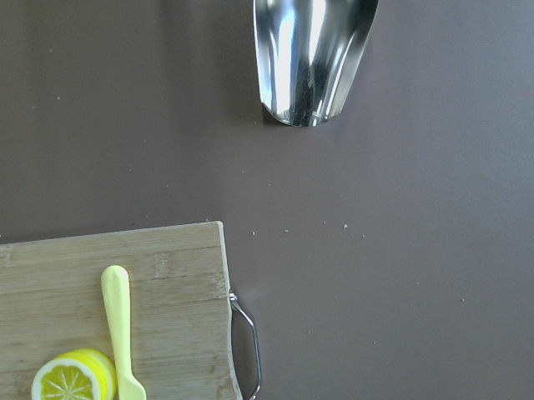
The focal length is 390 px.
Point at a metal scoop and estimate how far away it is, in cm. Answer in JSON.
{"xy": [313, 58], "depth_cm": 32.0}
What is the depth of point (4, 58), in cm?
34.2
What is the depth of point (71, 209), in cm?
34.4
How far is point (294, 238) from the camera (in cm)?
34.2
